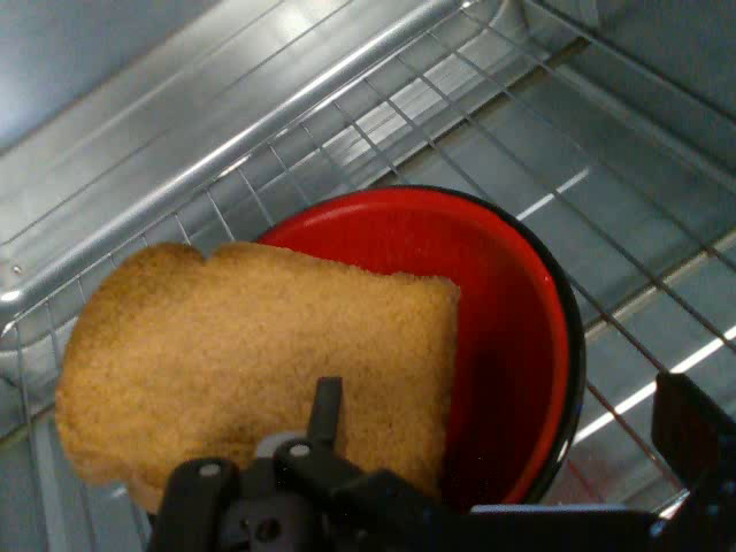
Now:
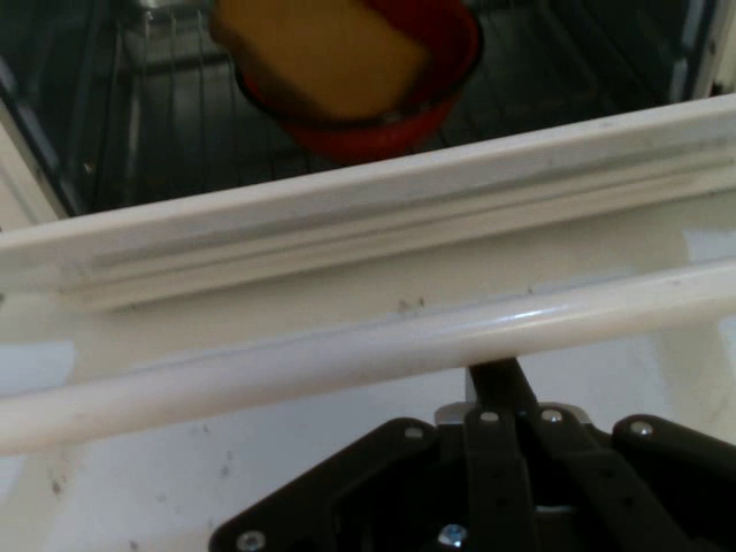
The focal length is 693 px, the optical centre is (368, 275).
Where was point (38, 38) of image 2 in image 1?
out of view
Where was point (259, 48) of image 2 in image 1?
[160, 461]
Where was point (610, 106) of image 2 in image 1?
out of view
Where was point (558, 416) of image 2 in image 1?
on the gripper
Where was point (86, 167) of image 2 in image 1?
out of view
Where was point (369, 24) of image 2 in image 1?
[332, 286]
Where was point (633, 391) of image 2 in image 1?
out of view
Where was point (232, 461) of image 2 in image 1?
out of view
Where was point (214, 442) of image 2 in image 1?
out of view
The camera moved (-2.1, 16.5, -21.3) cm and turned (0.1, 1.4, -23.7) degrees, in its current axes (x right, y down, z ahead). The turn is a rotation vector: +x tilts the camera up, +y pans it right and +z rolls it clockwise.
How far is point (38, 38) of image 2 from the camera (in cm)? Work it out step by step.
Same point in image 1: out of view, so can't triangulate
Depth ≈ 41.5 cm
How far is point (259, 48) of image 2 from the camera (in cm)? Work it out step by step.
Same point in image 1: (160, 461)
Lens distortion: small
Corrected for the turn = (160, 461) rotated by (-0.1, -1.4, 23.7) degrees = (84, 360)
Disparity in y = 360 - 48 = 312 px
Pixels from centre = 360 - 275 = 85 px
Depth = (focal length × move down - pixels from centre × move ahead) / disparity = (693 × 16.5 - 85 × (-21.3)) / 312 = (11434.5 - (-1810.5)) / 312 = 13245 / 312 = 42.5 cm
